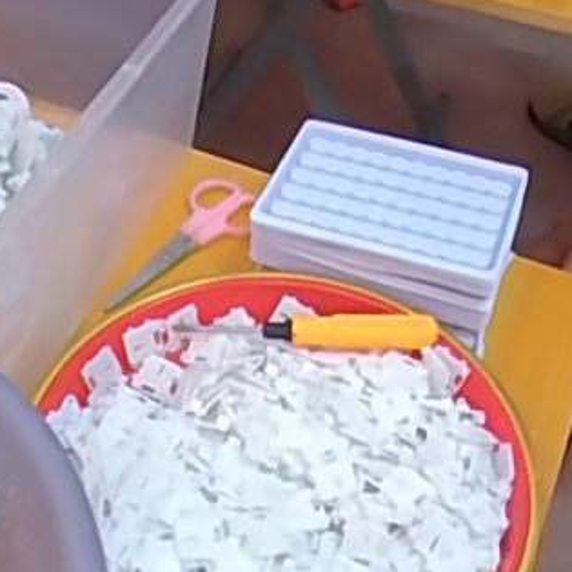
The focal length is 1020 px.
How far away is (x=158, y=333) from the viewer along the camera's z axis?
50.6cm

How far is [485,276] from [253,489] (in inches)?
6.19

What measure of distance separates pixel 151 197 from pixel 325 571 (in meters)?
0.271

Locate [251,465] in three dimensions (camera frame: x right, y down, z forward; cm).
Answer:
(-1.5, 7.7, 44.8)

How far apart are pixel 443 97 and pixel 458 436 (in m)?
1.026

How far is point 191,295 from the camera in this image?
515 millimetres

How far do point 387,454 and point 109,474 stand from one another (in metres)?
0.121

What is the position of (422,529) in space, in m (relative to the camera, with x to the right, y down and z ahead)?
(0.057, 0.101, 0.436)

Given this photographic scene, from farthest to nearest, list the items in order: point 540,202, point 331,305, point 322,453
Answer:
point 540,202
point 331,305
point 322,453

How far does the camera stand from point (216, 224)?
1.906 ft

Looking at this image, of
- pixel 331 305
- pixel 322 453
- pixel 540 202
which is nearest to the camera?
pixel 322 453

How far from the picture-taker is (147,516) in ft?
1.410

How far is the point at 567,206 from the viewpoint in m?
1.309

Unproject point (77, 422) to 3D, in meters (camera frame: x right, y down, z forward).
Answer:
(-0.094, 0.061, 0.464)

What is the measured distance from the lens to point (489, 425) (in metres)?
0.473

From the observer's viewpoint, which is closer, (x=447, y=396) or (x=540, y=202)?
(x=447, y=396)

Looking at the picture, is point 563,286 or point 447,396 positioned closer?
point 447,396

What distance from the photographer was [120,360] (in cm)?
49.5

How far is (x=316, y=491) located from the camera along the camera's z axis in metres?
0.445

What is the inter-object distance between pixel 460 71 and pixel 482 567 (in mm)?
1070

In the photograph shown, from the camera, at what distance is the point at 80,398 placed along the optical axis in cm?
47.7

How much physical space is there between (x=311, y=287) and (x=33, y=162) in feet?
0.621
